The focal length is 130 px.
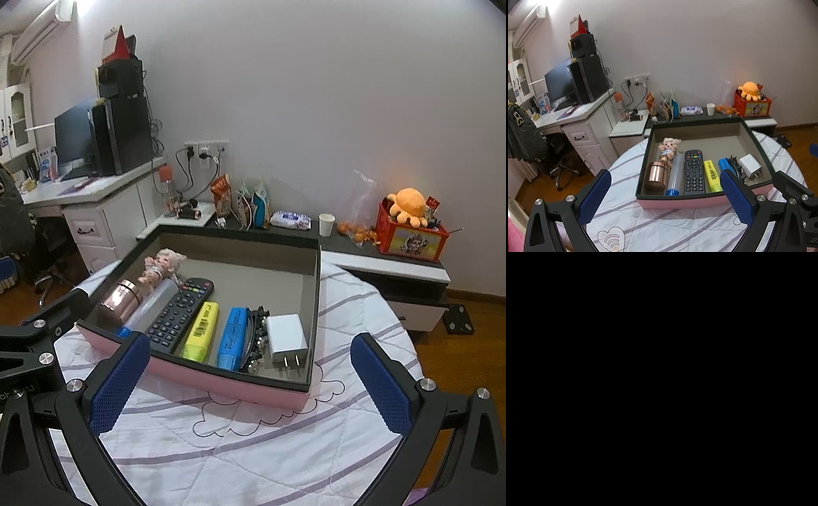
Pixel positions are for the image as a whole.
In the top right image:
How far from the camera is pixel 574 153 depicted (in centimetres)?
156.2

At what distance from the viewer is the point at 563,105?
3.577ft

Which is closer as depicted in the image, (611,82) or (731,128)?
(731,128)

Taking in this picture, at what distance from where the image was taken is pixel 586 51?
79.4 centimetres

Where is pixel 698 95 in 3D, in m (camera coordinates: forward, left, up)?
(1.164, -0.328, 0.284)

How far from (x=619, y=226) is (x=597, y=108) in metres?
0.89

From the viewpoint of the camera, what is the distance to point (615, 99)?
1.07 m

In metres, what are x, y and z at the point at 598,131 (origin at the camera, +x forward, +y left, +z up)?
(0.893, 0.481, -0.036)

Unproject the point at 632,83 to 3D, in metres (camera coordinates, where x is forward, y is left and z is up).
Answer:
(1.153, 0.288, 0.397)

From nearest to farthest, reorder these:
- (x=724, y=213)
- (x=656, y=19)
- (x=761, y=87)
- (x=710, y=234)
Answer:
1. (x=710, y=234)
2. (x=724, y=213)
3. (x=656, y=19)
4. (x=761, y=87)

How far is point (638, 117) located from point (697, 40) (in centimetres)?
84.4

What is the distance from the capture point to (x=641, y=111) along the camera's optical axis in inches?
49.46

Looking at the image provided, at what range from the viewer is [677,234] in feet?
0.58

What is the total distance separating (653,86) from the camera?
1174 mm

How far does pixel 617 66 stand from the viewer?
108.5cm

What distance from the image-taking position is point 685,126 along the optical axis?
38.9cm

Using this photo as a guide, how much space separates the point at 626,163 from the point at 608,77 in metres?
1.08

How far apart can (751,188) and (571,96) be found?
1561 mm

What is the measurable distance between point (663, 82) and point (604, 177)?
1.13m

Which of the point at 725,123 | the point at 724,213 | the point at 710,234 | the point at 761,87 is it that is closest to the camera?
the point at 710,234

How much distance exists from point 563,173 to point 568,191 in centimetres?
34.4

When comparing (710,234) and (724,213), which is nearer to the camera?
(710,234)

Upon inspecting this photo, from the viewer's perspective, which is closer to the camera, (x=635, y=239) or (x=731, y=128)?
(x=635, y=239)
